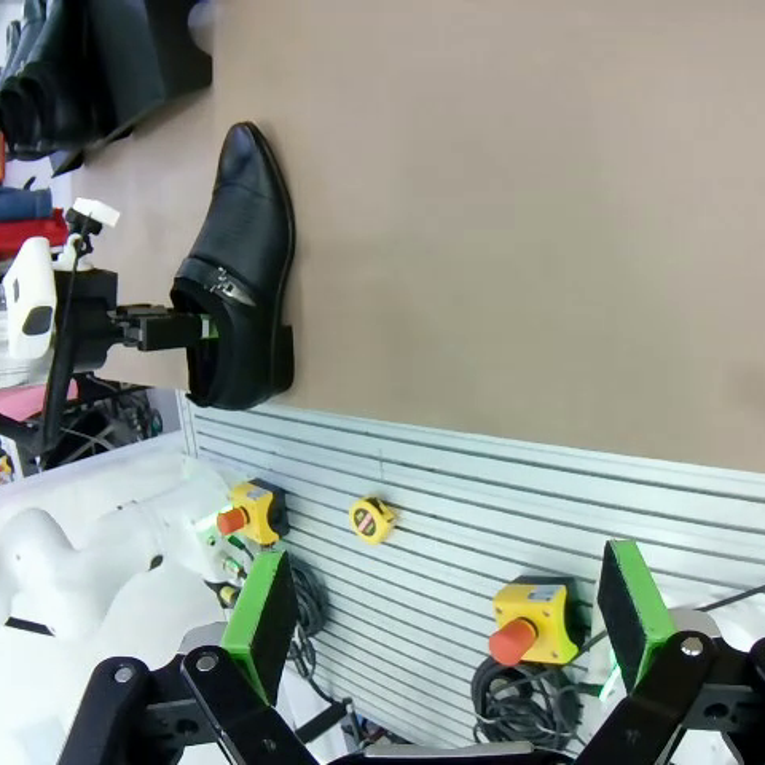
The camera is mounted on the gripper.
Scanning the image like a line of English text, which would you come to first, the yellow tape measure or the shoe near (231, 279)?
the shoe
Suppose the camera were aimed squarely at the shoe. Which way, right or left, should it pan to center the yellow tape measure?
right
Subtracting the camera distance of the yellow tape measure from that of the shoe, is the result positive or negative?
negative
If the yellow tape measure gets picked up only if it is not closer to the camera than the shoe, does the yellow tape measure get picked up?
yes
